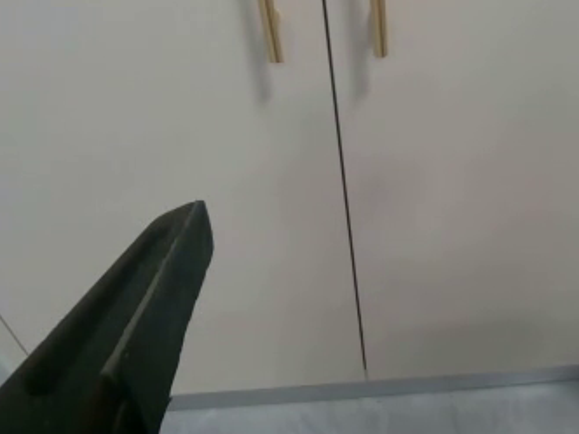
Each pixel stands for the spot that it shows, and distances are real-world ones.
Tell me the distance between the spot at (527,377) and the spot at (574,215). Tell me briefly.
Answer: Roughly 311 mm.
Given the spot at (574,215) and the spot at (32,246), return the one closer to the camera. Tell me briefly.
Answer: The closer one is the spot at (574,215).
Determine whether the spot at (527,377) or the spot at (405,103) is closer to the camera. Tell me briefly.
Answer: Should be the spot at (405,103).
